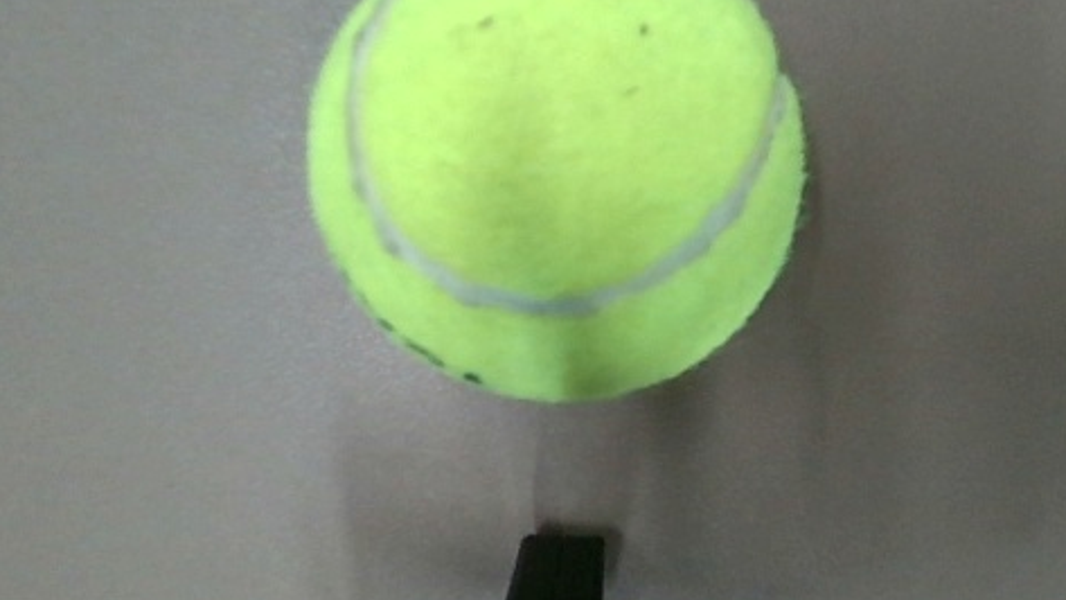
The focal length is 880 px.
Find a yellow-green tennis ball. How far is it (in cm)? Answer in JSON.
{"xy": [555, 131], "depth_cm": 8.6}
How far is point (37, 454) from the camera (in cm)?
15.7
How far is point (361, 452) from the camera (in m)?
0.155
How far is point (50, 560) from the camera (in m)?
0.159
